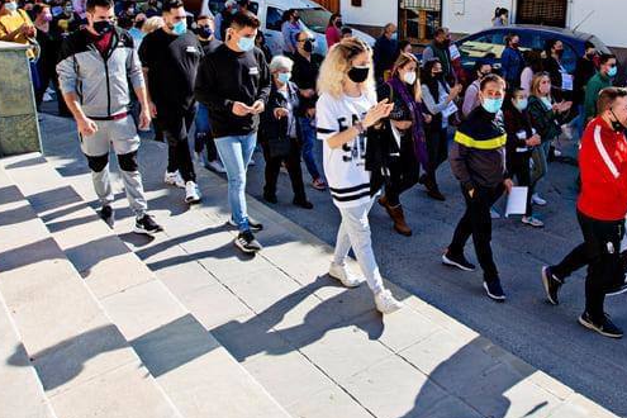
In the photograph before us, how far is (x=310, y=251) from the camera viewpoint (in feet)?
18.4

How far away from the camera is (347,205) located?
4.38 m

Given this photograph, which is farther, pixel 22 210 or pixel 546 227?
pixel 546 227

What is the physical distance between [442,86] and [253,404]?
569 cm

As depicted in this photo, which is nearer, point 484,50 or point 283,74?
point 283,74

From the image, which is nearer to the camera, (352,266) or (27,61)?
(352,266)

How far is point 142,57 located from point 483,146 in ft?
11.3

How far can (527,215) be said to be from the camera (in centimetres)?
697

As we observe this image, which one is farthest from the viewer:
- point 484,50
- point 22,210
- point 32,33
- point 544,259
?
point 484,50

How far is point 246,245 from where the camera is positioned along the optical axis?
543cm

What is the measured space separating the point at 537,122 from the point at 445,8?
8.43 meters

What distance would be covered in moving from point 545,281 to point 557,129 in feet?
8.40

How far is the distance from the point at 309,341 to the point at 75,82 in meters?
2.72

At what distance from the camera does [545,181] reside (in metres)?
8.28

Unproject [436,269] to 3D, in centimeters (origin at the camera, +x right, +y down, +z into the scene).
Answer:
(109, 53, 576)

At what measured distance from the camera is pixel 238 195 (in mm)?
5470

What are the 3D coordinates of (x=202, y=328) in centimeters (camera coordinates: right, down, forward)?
(-68, 73, 409)

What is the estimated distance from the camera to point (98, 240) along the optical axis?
5119 mm

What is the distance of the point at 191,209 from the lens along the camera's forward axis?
6.41 m

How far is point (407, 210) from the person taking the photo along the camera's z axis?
7.18m

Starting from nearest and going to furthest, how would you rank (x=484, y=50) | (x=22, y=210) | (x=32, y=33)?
1. (x=22, y=210)
2. (x=32, y=33)
3. (x=484, y=50)

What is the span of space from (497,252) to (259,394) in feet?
11.2

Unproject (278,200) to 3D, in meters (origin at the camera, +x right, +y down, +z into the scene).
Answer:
(-0.38, -0.10, 7.18)
